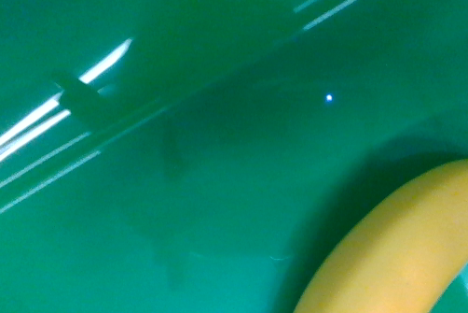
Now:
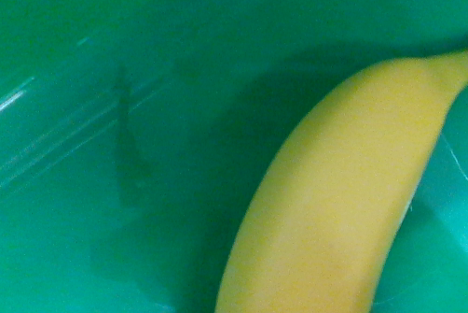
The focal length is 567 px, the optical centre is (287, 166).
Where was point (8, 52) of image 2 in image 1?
[130, 101]
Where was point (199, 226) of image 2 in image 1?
[258, 240]
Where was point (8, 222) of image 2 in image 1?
[116, 227]
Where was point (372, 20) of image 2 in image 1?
[402, 94]
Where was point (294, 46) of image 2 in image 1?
[341, 109]
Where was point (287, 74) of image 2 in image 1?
[334, 130]
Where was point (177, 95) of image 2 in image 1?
[250, 140]
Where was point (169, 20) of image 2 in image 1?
[249, 84]
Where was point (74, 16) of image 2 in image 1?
[180, 77]
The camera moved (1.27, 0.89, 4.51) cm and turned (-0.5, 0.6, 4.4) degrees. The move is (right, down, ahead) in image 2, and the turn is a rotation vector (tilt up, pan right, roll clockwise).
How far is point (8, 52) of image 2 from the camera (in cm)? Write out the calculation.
In image 1: (130, 101)
Lens distortion: small
With the camera's turn undone = (130, 101) rotated by (0.5, -0.6, -4.4) degrees = (119, 108)
Shift in x = 119 − 8 = 111 px
Pixels from centre = 119 − 287 = -168 px
Depth = (focal length × move right − pixels from centre × move ahead) / shift = (567 × 1.27 − (-168) × 4.51) / 111 = (720.09 − (-757.68)) / 111 = 1477.77 / 111 = 13.3 cm
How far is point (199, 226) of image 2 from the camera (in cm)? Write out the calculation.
In image 1: (258, 240)
Lens distortion: small
With the camera's turn undone = (258, 240) rotated by (0.5, -0.6, -4.4) degrees = (258, 237)
Shift in x = 258 − 199 = 59 px
Pixels from centre = 258 − 287 = -29 px
Depth = (focal length × move right − pixels from centre × move ahead) / shift = (567 × 1.27 − (-29) × 4.51) / 59 = (720.09 − (-130.79)) / 59 = 850.88 / 59 = 14.4 cm
